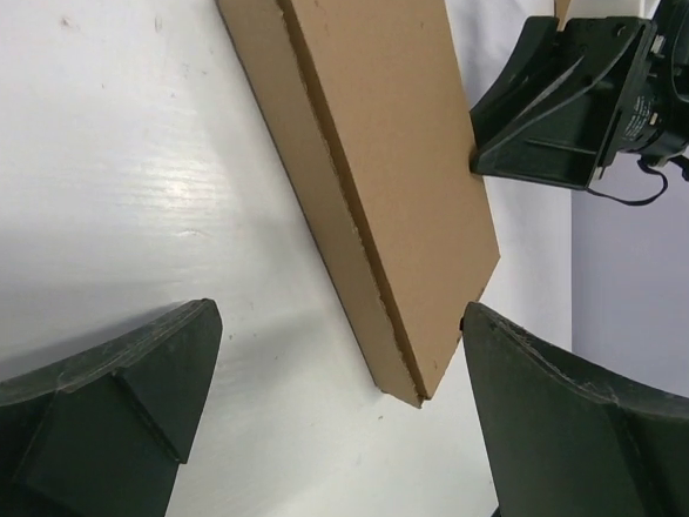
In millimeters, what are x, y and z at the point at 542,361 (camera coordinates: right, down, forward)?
(40, 21, 91)

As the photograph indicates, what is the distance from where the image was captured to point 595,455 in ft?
0.213

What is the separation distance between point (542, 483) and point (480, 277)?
21.0 cm

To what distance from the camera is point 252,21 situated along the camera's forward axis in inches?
6.15

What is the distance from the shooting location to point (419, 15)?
8.53 inches

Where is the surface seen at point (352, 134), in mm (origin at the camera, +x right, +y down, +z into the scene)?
(3, -47, 173)

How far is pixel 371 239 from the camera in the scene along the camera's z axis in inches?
7.30

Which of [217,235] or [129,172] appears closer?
[129,172]

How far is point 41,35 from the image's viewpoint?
12.0 cm

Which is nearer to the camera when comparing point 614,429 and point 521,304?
point 614,429

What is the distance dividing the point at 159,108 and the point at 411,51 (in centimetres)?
12.0

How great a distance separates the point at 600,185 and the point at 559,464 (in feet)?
2.357

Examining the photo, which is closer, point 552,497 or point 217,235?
point 552,497

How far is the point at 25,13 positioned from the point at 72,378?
97 millimetres

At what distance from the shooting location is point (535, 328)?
0.512 metres

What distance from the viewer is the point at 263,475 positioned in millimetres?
183

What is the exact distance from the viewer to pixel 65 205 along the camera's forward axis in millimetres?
125

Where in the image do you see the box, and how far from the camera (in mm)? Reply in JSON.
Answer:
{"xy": [372, 160], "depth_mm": 184}
